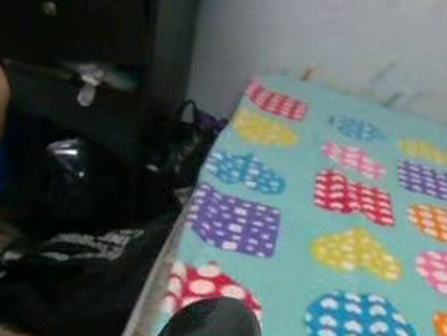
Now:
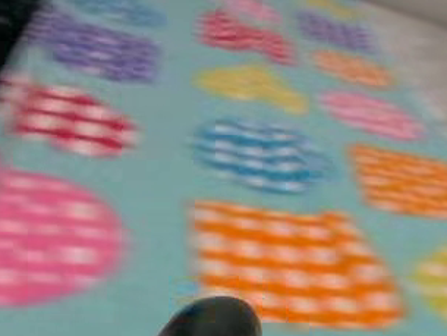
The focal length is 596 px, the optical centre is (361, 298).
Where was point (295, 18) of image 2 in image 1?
[396, 169]
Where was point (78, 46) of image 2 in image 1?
[219, 220]
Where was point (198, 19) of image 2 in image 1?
[313, 181]
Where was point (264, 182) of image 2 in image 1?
out of view
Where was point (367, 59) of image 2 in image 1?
out of view
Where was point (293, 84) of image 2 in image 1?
[391, 247]
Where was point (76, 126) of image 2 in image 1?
hidden
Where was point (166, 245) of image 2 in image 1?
out of view
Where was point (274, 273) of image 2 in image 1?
out of view
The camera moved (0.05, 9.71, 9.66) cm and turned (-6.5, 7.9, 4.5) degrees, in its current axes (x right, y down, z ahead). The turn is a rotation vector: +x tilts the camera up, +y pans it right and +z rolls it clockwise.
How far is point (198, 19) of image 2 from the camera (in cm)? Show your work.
Same point in image 1: (313, 181)
Lens distortion: small
Corrected for the turn = (313, 181) rotated by (6.5, -7.9, -4.5) degrees = (214, 113)
Parallax in y = 113 - 19 = 94 px
Pixels from centre = 113 - 298 = -185 px
Depth = (focal length * move down - pixels from centre * move ahead) / parallax = (596 * 9.71 - (-185) * 9.66) / 94 = (5787.16 - (-1787.1)) / 94 = 7574.26 / 94 = 80.6 cm
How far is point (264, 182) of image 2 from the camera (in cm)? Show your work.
Same point in image 1: out of view, so can't triangulate
Estimated depth ≈ 51.0 cm
